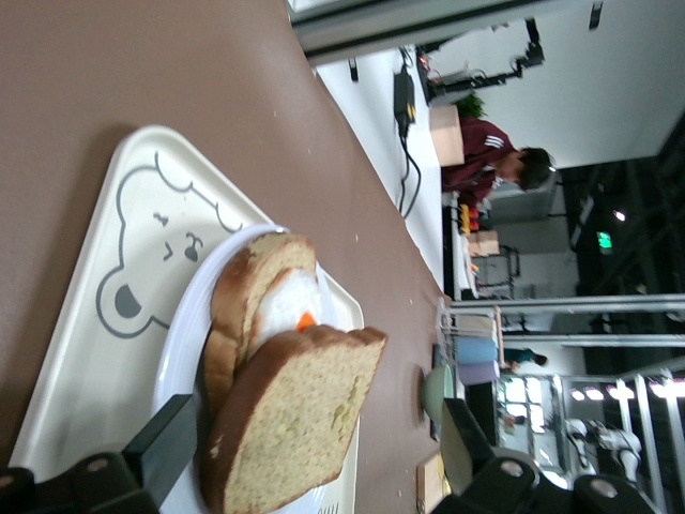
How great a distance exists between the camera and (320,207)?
45.2cm

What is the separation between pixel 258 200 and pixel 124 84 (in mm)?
133

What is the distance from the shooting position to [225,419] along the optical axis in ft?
0.674

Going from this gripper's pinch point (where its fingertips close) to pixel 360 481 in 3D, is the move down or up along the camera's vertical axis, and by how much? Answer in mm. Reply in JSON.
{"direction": "down", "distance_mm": 211}

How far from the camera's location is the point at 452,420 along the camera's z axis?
13.2cm

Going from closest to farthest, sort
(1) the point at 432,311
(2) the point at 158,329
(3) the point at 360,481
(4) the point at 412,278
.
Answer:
(2) the point at 158,329
(3) the point at 360,481
(4) the point at 412,278
(1) the point at 432,311

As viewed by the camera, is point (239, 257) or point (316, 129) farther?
point (316, 129)

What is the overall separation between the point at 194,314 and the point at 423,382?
0.808 m

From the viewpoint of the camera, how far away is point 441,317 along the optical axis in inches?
48.34

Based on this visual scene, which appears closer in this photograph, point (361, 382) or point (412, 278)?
point (361, 382)

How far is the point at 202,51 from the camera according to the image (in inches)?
10.98

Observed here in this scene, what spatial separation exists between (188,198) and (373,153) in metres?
0.477

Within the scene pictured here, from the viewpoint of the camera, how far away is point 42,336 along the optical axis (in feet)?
0.549

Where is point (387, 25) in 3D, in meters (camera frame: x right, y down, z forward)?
(0.037, -0.209, 0.363)

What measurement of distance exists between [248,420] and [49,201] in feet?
0.432

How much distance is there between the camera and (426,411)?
91.4 centimetres

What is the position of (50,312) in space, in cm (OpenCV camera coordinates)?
(-12.3, 2.1, 17.1)

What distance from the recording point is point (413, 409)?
0.835 m

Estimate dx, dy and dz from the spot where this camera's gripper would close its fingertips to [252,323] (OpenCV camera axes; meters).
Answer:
(-0.040, -0.029, 0.059)

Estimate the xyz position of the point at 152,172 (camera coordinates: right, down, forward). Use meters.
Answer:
(-0.106, -0.049, 0.226)

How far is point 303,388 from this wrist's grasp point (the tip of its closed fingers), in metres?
0.069

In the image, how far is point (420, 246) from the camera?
1062 mm

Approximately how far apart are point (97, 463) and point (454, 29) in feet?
1.291

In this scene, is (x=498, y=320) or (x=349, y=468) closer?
(x=349, y=468)

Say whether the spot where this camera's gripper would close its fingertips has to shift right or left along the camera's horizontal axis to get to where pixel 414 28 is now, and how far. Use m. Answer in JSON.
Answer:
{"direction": "right", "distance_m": 0.071}

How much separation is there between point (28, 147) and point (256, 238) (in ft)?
0.377

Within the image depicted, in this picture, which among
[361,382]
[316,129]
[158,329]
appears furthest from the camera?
[316,129]
